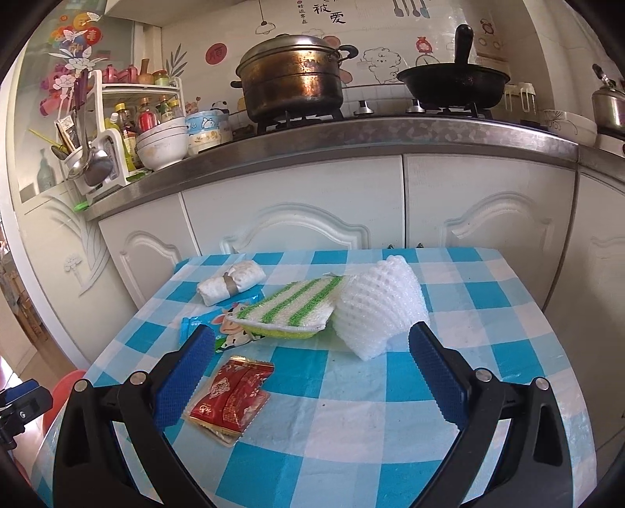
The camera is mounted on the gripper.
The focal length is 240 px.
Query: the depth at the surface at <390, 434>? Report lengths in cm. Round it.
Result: 14 centimetres
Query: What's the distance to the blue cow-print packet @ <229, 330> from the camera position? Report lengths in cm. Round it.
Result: 25 centimetres
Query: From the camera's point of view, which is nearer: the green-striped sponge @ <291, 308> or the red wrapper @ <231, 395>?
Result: the red wrapper
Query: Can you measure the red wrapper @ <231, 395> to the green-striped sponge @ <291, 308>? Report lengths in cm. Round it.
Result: 9 centimetres
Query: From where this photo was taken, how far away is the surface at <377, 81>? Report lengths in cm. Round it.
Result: 66 centimetres
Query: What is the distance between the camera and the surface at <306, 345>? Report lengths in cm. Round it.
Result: 24 centimetres
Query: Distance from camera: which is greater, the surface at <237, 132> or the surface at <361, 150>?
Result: the surface at <237, 132>
